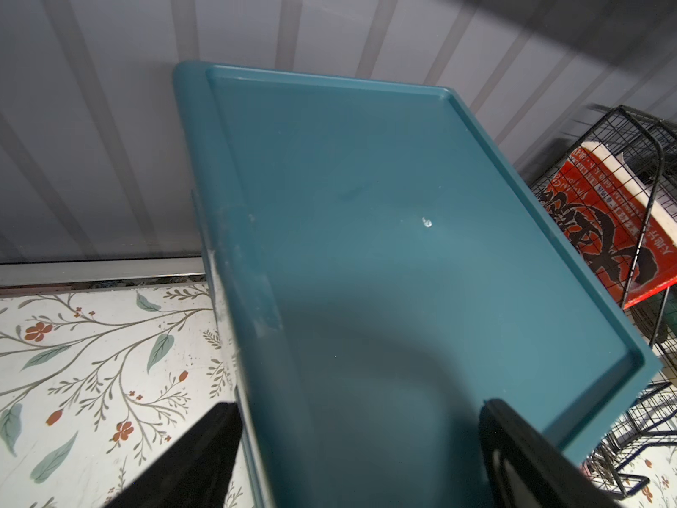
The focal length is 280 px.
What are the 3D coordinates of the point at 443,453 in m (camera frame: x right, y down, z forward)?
(0.033, 0.059, 0.087)

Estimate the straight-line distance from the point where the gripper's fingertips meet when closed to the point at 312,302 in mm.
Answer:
38

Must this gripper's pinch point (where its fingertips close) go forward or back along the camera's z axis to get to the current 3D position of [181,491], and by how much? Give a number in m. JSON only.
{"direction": "back", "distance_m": 0.028}

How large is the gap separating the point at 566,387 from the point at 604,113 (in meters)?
0.322

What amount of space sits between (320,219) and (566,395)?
0.121 metres

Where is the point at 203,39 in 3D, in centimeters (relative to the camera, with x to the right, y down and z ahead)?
(-8.0, -12.0, 17.4)

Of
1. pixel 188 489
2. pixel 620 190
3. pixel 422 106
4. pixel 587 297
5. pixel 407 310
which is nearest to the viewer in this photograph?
pixel 188 489

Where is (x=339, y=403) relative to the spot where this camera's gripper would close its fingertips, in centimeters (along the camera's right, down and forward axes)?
(-0.5, -0.8, -0.8)

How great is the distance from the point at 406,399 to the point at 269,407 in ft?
0.147

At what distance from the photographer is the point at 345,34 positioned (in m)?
0.187

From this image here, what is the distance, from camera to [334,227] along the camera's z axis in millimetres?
117

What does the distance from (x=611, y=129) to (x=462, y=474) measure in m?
0.371

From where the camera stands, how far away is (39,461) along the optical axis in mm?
222

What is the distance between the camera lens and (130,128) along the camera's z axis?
211 mm

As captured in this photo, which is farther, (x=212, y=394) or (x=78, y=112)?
(x=212, y=394)

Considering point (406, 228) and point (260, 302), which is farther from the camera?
point (406, 228)

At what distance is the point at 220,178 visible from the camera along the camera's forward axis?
106 millimetres

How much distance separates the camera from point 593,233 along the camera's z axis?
0.282 m

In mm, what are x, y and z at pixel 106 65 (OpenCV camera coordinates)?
(-138, -105, 177)

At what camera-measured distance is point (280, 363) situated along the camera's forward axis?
80mm

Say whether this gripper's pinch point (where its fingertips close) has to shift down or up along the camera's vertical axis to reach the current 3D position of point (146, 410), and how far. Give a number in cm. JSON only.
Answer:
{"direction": "down", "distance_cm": 7.4}

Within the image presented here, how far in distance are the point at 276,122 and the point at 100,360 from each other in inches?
10.24

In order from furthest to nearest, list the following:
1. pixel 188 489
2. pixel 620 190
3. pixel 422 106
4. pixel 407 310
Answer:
pixel 620 190 > pixel 422 106 > pixel 407 310 > pixel 188 489

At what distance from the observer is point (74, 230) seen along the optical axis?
0.922 feet

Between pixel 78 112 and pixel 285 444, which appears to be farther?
pixel 78 112

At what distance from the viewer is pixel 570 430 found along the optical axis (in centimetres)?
10.4

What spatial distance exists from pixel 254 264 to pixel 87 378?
0.855 ft
